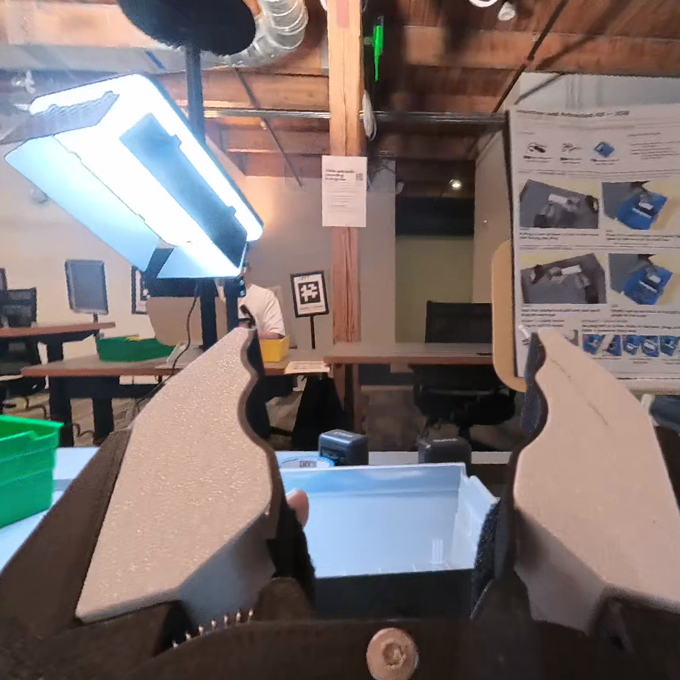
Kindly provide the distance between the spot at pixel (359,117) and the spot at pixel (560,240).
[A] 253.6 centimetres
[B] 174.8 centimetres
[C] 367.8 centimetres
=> A
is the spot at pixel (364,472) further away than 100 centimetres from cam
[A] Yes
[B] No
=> B
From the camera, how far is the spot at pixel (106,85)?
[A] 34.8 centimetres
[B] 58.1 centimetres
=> B
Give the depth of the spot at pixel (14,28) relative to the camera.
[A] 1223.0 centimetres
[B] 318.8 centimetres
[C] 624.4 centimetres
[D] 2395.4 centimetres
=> B
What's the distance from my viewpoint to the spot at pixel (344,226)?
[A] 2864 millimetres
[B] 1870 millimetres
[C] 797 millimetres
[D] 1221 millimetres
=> A
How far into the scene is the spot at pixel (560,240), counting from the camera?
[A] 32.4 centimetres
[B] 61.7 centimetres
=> B
